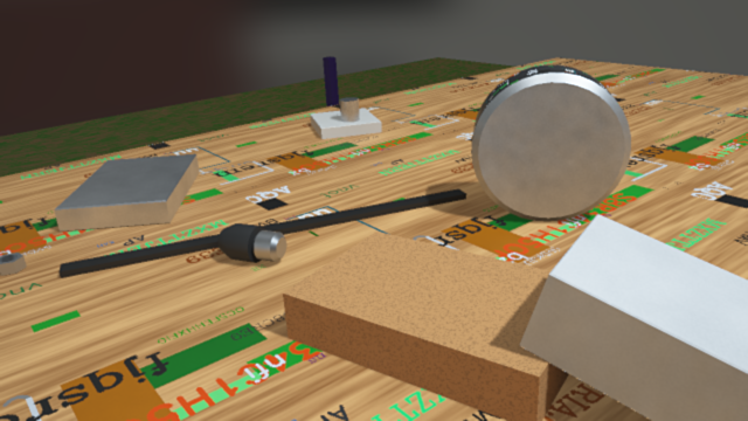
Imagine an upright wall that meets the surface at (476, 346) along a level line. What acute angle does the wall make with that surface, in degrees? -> 90
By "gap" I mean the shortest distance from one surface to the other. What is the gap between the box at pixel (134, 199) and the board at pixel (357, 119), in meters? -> 0.119
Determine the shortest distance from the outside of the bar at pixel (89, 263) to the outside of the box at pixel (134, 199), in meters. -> 0.039
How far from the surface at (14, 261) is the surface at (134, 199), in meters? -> 0.077
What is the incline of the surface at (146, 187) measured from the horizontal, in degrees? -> 0
